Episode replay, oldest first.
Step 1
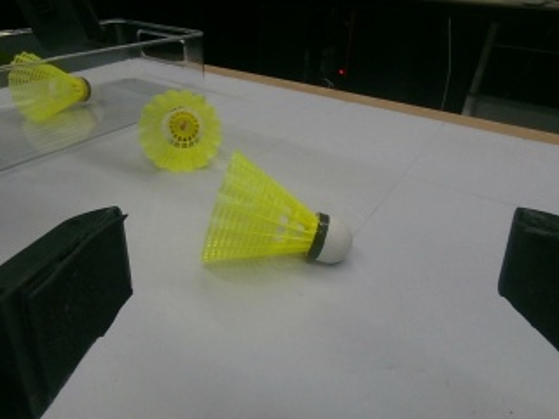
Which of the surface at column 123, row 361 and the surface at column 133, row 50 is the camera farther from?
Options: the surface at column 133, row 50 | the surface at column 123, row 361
the surface at column 133, row 50
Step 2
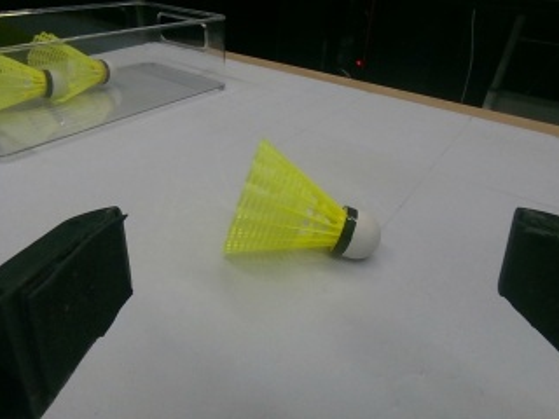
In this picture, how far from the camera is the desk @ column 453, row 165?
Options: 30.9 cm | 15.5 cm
30.9 cm
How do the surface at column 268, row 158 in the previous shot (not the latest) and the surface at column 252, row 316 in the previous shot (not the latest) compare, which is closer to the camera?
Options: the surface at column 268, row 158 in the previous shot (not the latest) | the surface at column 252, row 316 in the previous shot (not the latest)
the surface at column 252, row 316 in the previous shot (not the latest)
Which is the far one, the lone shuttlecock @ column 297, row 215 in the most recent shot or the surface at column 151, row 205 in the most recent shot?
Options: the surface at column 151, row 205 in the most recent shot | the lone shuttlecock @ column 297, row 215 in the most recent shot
the surface at column 151, row 205 in the most recent shot
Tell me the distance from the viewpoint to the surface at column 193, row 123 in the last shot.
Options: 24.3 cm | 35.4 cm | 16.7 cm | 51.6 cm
35.4 cm
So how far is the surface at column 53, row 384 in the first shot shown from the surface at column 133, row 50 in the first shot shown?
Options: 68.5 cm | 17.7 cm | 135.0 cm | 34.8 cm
34.8 cm
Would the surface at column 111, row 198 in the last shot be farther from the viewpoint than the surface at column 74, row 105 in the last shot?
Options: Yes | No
No
